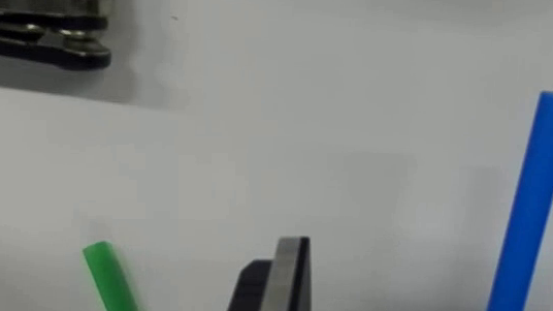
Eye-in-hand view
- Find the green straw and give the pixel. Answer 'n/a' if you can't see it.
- x=118, y=291
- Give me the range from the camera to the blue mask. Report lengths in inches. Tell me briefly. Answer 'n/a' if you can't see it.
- n/a
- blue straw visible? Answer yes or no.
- yes
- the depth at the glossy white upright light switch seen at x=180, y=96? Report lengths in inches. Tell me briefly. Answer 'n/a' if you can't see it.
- n/a
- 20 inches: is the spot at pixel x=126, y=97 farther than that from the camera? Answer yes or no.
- no
